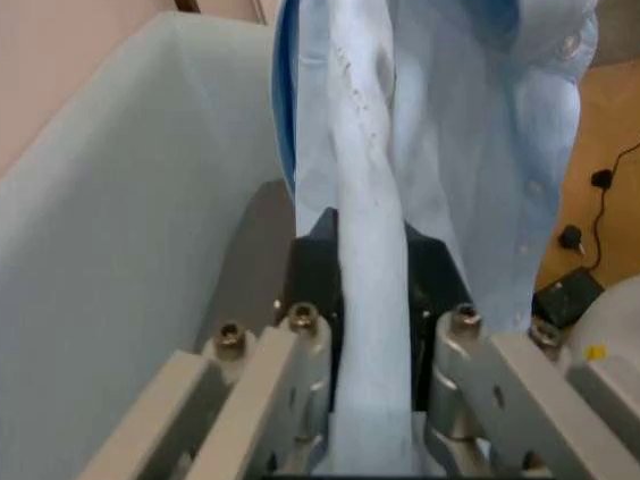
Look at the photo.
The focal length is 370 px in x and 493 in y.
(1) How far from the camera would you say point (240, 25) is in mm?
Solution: around 835 mm
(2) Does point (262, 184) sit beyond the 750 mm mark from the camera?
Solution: yes
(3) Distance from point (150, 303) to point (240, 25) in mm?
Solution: around 495 mm
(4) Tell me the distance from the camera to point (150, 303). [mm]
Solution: around 700 mm
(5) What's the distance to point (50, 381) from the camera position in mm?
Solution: around 533 mm
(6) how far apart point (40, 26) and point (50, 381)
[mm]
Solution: around 410 mm
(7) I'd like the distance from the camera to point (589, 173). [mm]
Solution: around 1134 mm
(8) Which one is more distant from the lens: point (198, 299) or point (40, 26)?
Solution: point (198, 299)
